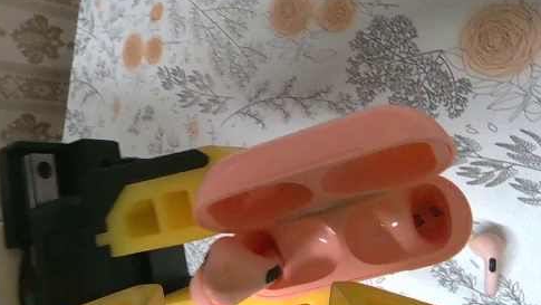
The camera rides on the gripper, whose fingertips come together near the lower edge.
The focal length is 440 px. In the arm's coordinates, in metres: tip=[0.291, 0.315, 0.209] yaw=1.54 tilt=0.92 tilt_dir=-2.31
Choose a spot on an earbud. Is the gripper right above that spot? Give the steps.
Earbud: at (485, 245)
Going straight down, the gripper lands at: (302, 285)
Error right in the picture ≈ -0.006 m (measured in the arm's xy plane; from this camera angle, the point appears right of the landing spot)
Error up in the picture ≈ -0.009 m (measured in the arm's xy plane; from this camera angle, the point appears above the landing spot)
Picture right, in the arm's axes = (cos(yaw), sin(yaw)) = (cos(1.54), sin(1.54)) = (0.031, 1.000)
Picture up, in the arm's axes = (-sin(yaw), cos(yaw)) = (-1.000, 0.031)
Move = error right × picture right + error up × picture up = -0.006 × (0.031, 1.000) + (-0.009) × (-1.000, 0.031) = (0.009, -0.006) m
Goal = tip + move = (0.291, 0.315) + (0.009, -0.006) = (0.300, 0.309) m
Length of the move = √(0.009² + (-0.006)²) = 0.011 m
Lined up (within 0.02 m)? 0.011 < 0.02, so yes
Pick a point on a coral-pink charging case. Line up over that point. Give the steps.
Coral-pink charging case: at (346, 197)
Going straight down, the gripper lands at: (302, 285)
Error right in the picture ≈ 0.011 m
Error up in the picture ≈ 0.022 m
Picture right, in the arm's axes = (cos(yaw), sin(yaw)) = (cos(1.54), sin(1.54)) = (0.031, 1.000)
Picture up, in the arm's axes = (-sin(yaw), cos(yaw)) = (-1.000, 0.031)
Move = error right × picture right + error up × picture up = 0.011 × (0.031, 1.000) + 0.022 × (-1.000, 0.031) = (-0.022, 0.012) m
Goal = tip + move = (0.291, 0.315) + (-0.022, 0.012) = (0.269, 0.327) m
Length of the move = √((-0.022)² + 0.012²) = 0.025 m
Already lined up (within 0.02 m)? 0.025 ≥ 0.02, so no
